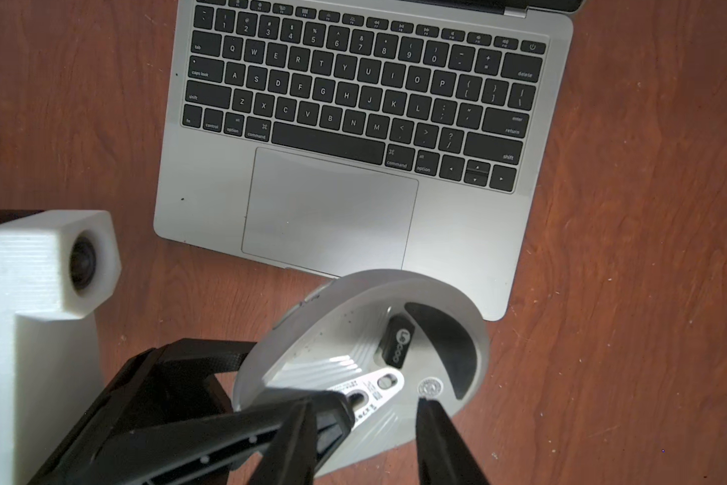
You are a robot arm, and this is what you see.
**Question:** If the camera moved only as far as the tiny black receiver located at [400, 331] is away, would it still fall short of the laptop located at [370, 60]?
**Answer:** yes

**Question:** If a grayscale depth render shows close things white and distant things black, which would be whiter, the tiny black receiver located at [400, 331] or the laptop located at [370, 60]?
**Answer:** the tiny black receiver

